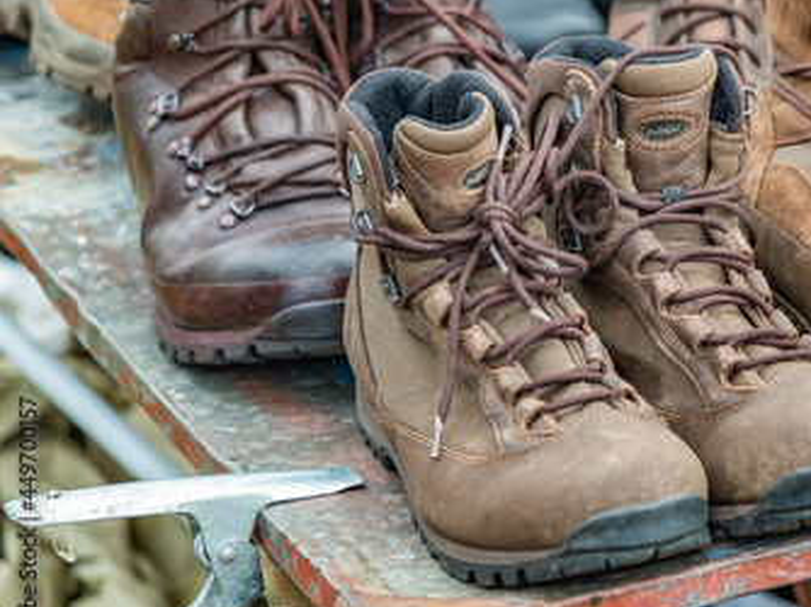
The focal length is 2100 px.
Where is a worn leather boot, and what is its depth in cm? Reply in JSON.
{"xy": [491, 353], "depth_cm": 89.1}
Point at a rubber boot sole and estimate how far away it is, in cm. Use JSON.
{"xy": [576, 549], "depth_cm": 84.9}
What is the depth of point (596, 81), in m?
0.935
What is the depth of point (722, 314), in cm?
93.8
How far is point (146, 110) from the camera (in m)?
1.189
